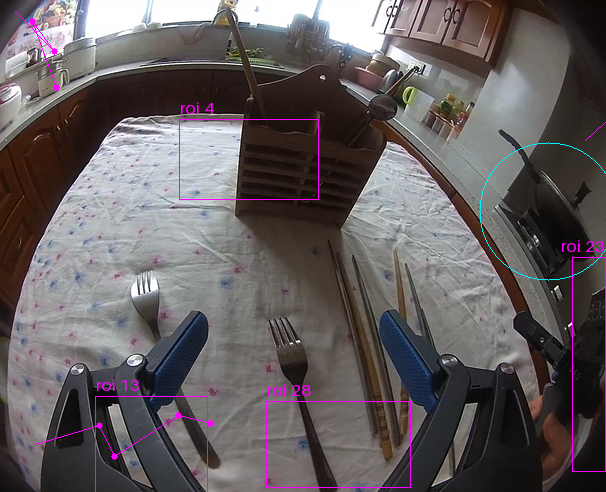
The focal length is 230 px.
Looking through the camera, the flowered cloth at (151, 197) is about 26.3cm away.
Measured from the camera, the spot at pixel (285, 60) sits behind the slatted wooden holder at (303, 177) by 95.0cm.
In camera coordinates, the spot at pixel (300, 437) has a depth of 14.1cm.
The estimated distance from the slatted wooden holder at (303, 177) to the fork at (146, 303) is 20.0cm.
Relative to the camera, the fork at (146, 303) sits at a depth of 17.0cm.
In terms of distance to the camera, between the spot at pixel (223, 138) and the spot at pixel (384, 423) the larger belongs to the spot at pixel (223, 138).
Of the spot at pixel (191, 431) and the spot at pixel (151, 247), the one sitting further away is the spot at pixel (151, 247).
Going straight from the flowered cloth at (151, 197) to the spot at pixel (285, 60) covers 152.0cm.
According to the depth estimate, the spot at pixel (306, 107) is 23.2cm from the camera.
